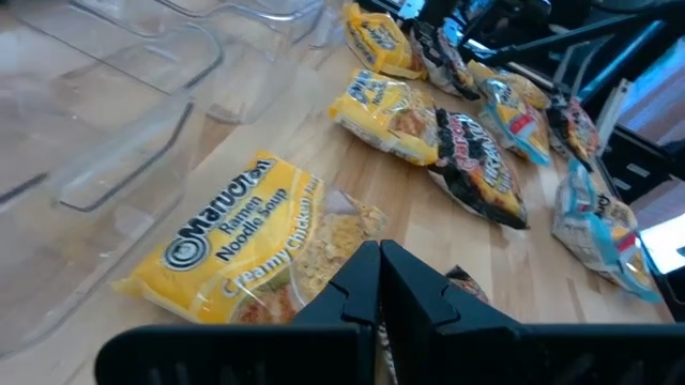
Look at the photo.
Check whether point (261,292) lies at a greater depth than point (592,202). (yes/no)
No

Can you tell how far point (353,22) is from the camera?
0.516 metres

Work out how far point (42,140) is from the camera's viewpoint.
0.227 metres

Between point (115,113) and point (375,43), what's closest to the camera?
Point (115,113)

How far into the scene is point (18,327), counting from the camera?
0.159 metres

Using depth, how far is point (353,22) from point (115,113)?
0.370 metres

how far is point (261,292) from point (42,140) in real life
0.187 metres

